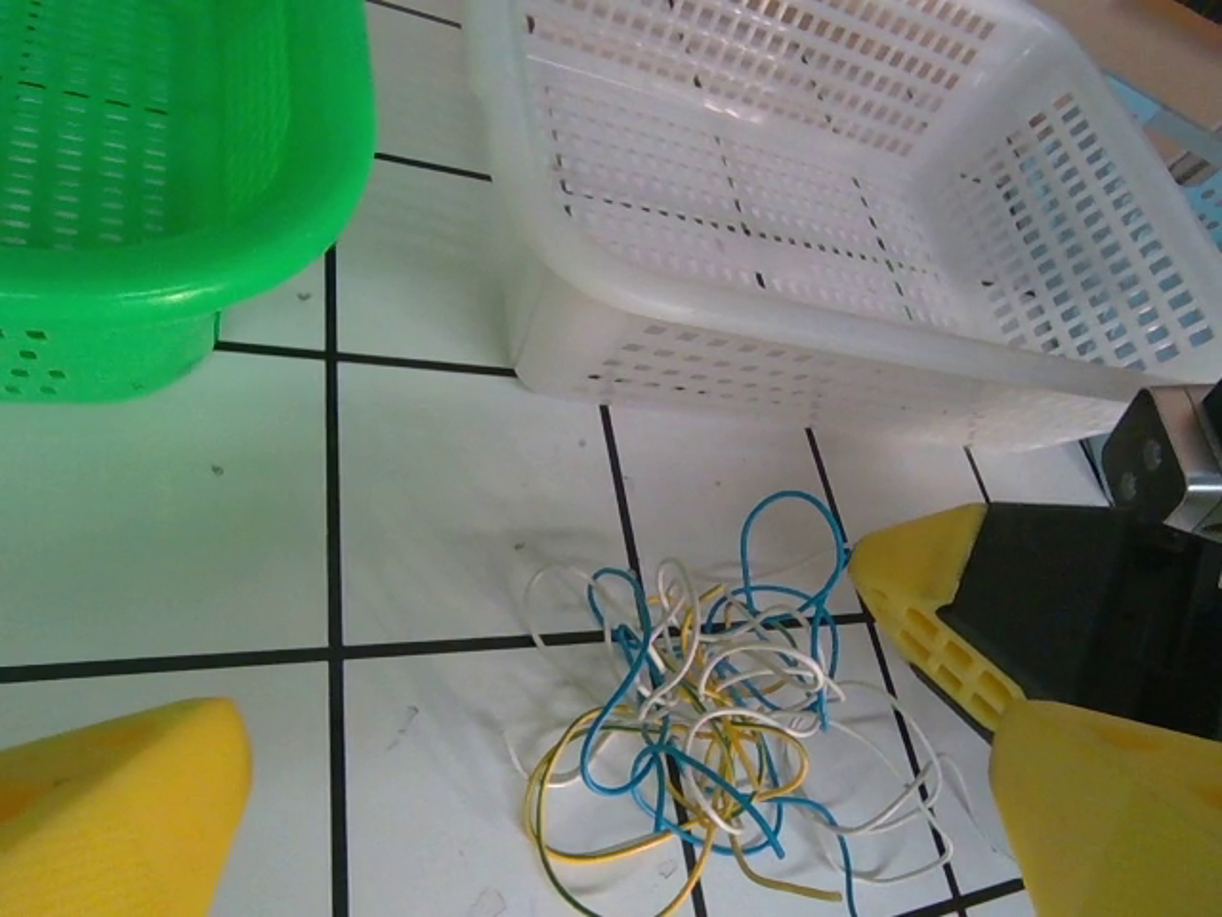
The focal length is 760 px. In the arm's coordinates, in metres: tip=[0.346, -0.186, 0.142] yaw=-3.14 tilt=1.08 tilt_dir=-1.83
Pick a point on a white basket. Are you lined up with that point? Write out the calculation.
White basket: pixel (881, 214)
Spot straight below the gripper: (396, 836)
Gap right in the picture ≈ 0.226 m
Gap up in the picture ≈ 0.335 m
Picture right, in the arm's axes = (cos(yaw), sin(yaw)) = (cos(-3.14), sin(-3.14)) = (-1.000, -0.002)
Picture up, in the arm's axes = (-sin(yaw), cos(yaw)) = (0.002, -1.000)
Move = gap right × picture right + gap up × picture up = 0.226 × (-1.000, -0.002) + 0.335 × (0.002, -1.000) = (-0.225, -0.335) m
Goal = tip + move = (0.346, -0.186) + (-0.225, -0.335) = (0.121, -0.521) m
Distance to move = √((-0.225)² + (-0.335)²) = 0.404 m
Lined up (within 0.02 m)? 0.404 ≥ 0.02, so no
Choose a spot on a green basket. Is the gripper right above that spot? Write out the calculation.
Green basket: pixel (188, 138)
Spot straight below the gripper: (396, 836)
Gap right in the picture ≈ -0.109 m
Gap up in the picture ≈ 0.215 m
Picture right, in the arm's axes = (cos(yaw), sin(yaw)) = (cos(-3.14), sin(-3.14)) = (-1.000, -0.002)
Picture up, in the arm's axes = (-sin(yaw), cos(yaw)) = (0.002, -1.000)
Move = gap right × picture right + gap up × picture up = -0.109 × (-1.000, -0.002) + 0.215 × (0.002, -1.000) = (0.109, -0.215) m
Goal = tip + move = (0.346, -0.186) + (0.109, -0.215) = (0.455, -0.401) m
Distance to move = √(0.109² + (-0.215)²) = 0.241 m
Lined up (within 0.02 m)? 0.241 ≥ 0.02, so no
